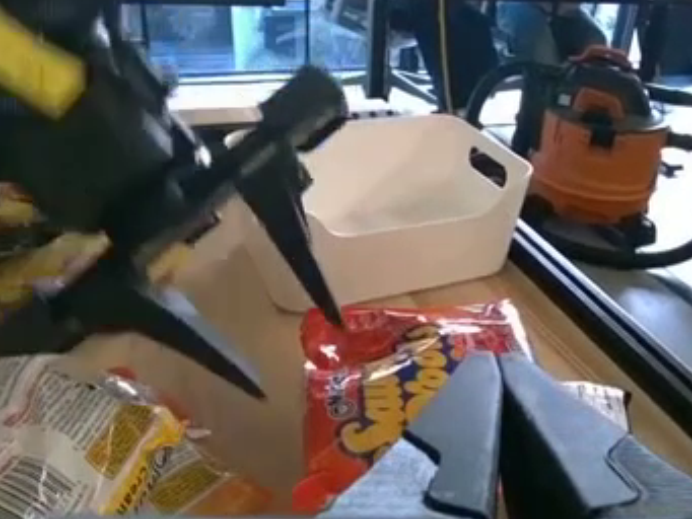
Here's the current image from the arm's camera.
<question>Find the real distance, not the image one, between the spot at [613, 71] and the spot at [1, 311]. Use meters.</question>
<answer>2.25</answer>
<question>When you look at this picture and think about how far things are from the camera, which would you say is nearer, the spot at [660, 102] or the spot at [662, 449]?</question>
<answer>spot at [662, 449]</answer>
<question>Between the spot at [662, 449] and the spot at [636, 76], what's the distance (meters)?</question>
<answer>2.24</answer>
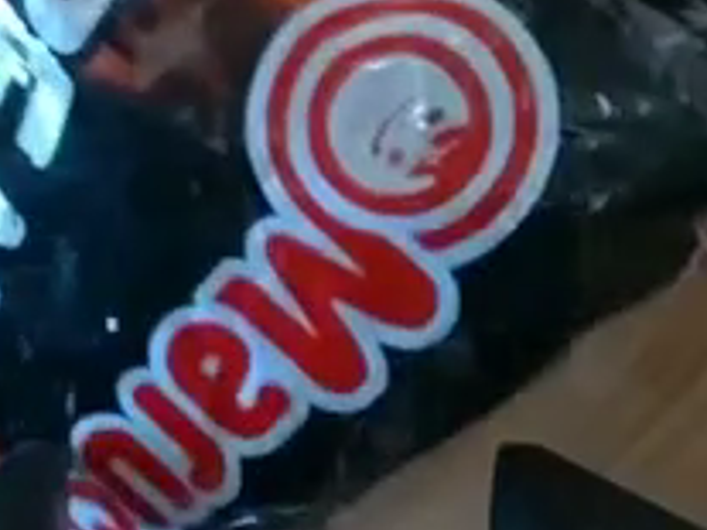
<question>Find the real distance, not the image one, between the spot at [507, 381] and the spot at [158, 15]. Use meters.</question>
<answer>0.04</answer>
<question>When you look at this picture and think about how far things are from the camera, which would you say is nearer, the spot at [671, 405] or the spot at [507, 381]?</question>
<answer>spot at [507, 381]</answer>
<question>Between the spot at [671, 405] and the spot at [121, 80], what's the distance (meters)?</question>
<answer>0.08</answer>
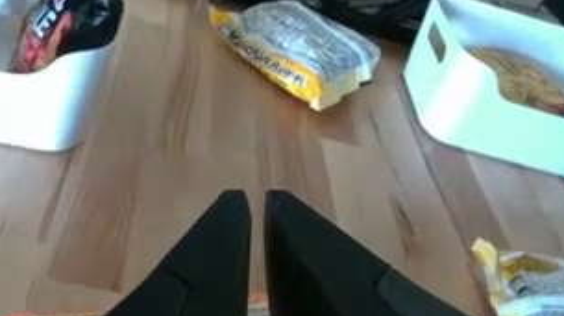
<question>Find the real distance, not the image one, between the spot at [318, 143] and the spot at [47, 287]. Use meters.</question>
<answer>0.24</answer>
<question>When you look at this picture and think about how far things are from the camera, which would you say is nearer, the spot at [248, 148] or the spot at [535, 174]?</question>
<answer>spot at [248, 148]</answer>
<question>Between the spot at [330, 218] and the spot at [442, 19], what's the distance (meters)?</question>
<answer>0.23</answer>
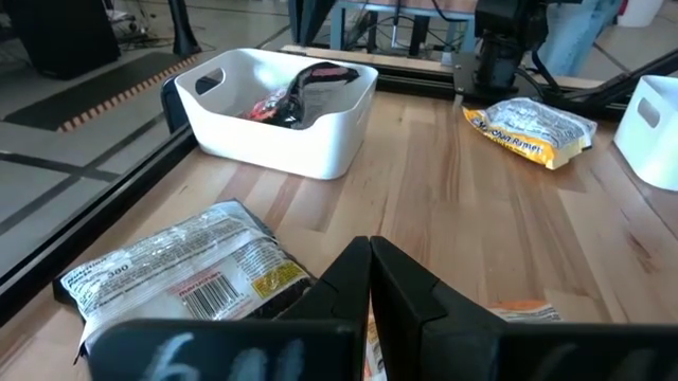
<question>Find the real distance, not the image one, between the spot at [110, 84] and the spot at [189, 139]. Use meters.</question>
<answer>3.00</answer>
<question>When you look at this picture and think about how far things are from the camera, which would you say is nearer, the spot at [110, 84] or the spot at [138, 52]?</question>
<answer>spot at [110, 84]</answer>
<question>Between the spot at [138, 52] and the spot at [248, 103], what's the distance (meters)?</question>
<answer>3.62</answer>
